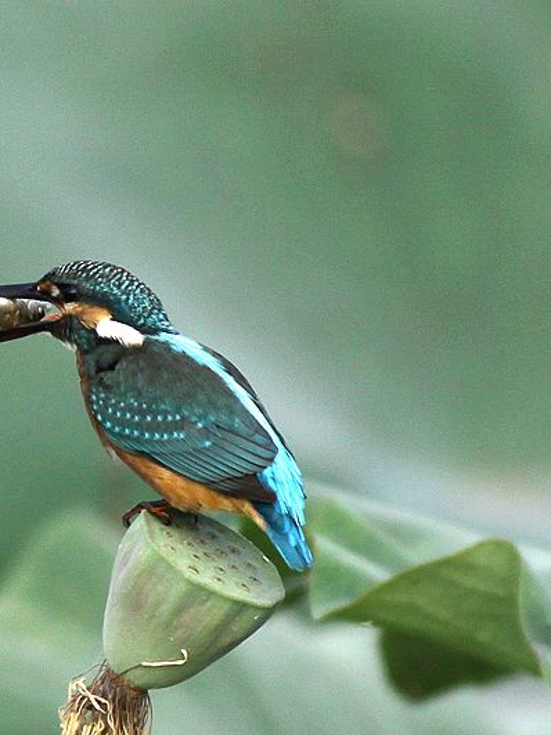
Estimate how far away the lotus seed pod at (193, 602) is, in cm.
671.8
